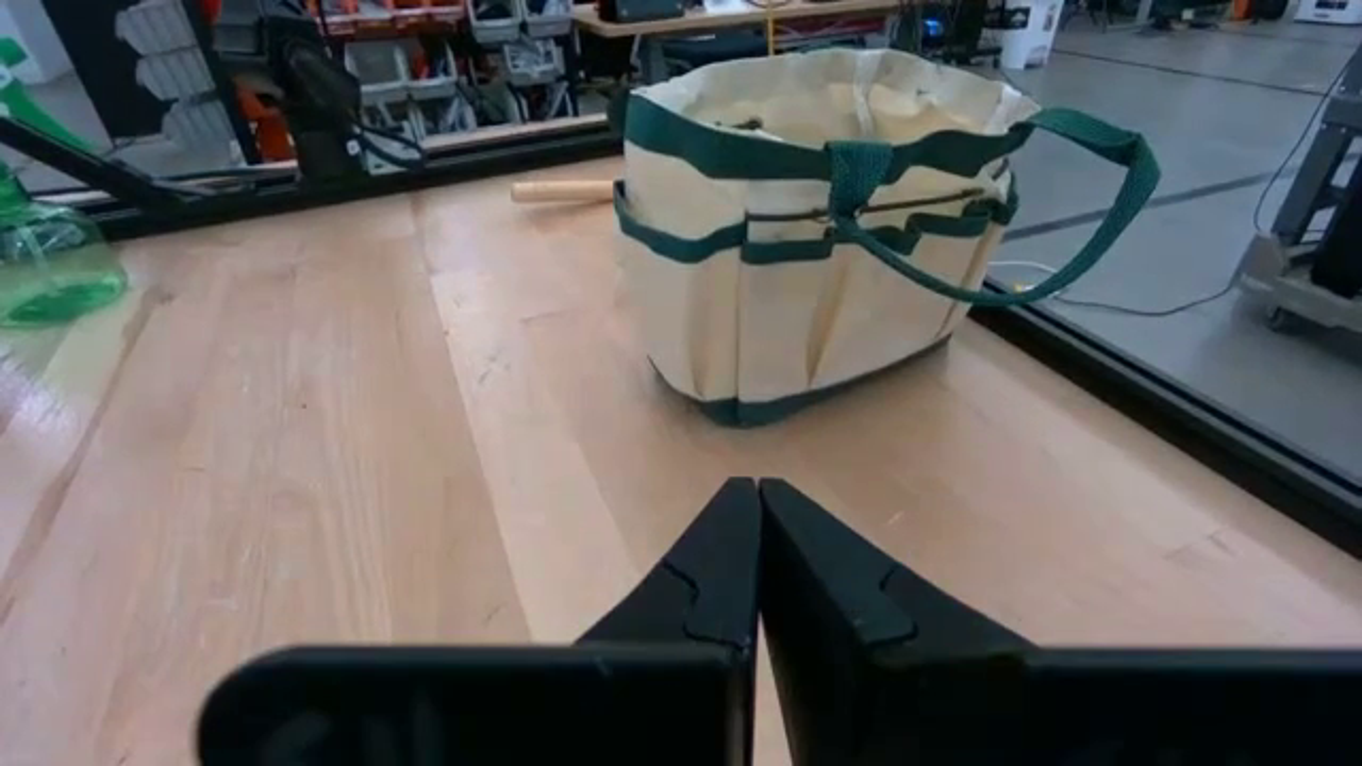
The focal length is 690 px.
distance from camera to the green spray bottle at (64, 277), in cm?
The depth is 47.2cm.
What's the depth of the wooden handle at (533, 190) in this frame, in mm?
It's roughly 605mm from the lens.
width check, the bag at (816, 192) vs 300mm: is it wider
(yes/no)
no
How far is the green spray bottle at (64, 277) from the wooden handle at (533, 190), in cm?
Around 33.9cm, point to point.
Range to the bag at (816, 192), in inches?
Roughly 10.2in from the viewpoint.
